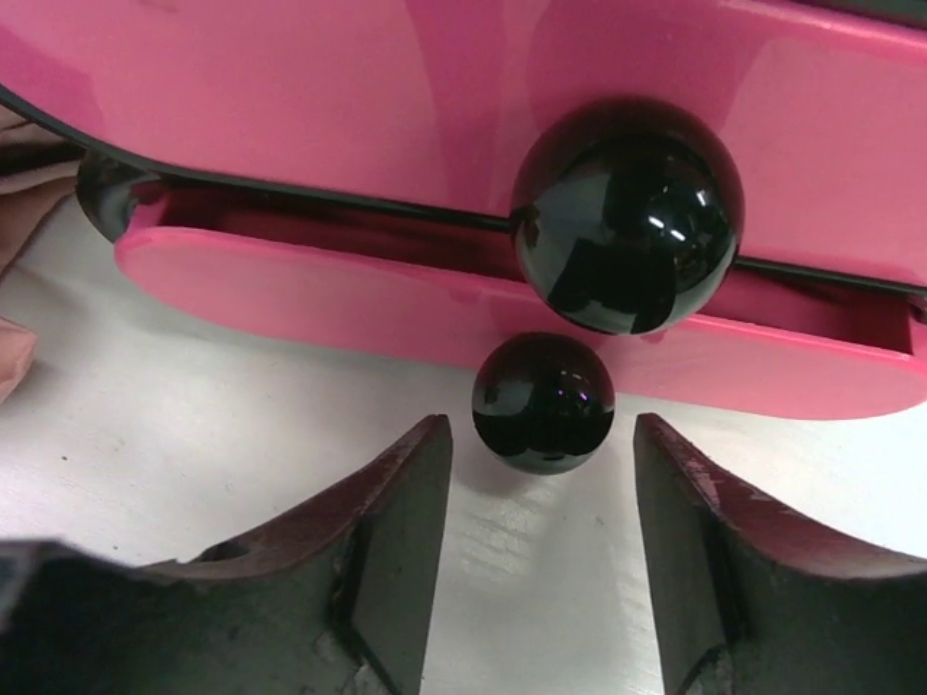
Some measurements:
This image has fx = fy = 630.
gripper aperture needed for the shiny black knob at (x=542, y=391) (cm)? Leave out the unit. 3
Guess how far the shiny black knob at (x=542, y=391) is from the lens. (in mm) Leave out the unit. 119
